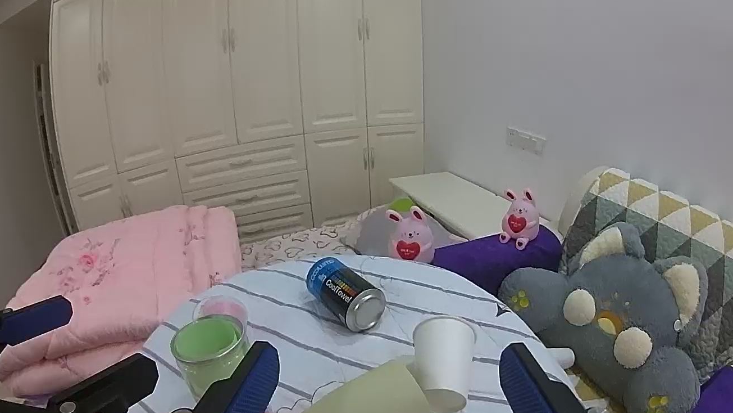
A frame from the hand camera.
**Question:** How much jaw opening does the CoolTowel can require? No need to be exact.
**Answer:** roughly 59 mm

